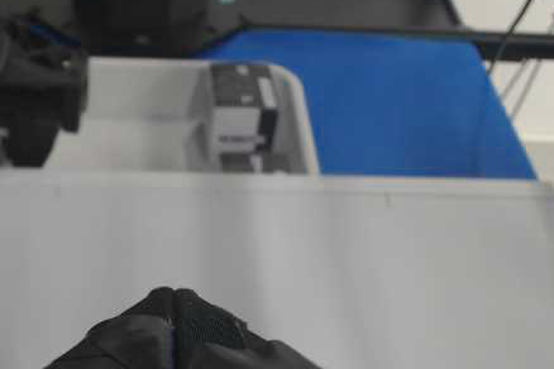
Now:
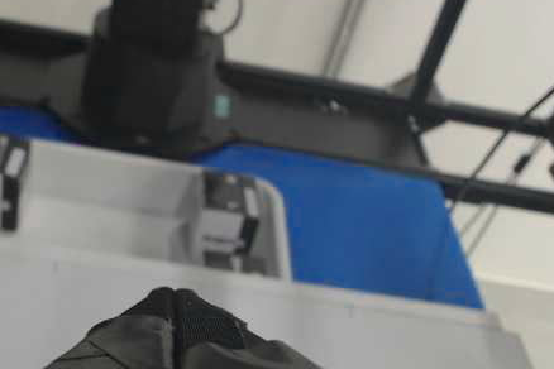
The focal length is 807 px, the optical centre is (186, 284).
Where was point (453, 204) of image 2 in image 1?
[491, 64]
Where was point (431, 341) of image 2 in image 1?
[480, 222]
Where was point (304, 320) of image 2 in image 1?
[336, 216]
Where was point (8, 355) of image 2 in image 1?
[16, 297]
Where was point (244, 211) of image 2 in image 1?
[260, 104]
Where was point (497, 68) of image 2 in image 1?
out of view
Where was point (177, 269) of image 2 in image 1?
[194, 179]
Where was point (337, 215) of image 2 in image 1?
[364, 94]
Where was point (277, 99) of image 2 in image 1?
out of view
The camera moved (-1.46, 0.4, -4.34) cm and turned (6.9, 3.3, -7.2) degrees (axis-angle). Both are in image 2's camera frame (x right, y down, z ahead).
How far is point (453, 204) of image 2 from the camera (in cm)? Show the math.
Same point in image 1: (491, 64)
Lens distortion: small
With the camera's turn undone = (491, 64) rotated by (-6.9, -3.3, 7.2) degrees = (451, 204)
Parallax in x = 451 - 453 = -2 px, too small to triangulate
Depth ≈ 82.2 cm
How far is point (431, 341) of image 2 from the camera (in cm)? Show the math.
Same point in image 1: (480, 222)
Lens distortion: small
With the camera's turn undone = (480, 222) rotated by (-6.9, -3.3, 7.2) degrees = (428, 353)
Parallax in y = 353 - 341 = 12 px
Pixels from centre = 353 - 284 = 69 px
Depth = (focal length × move down - pixels from centre × move ahead) / parallax = (807 × 0.4 - 69 × (-4.34)) / 12 = (322.8 - (-299.46)) / 12 = 622.26 / 12 = 51.9 cm
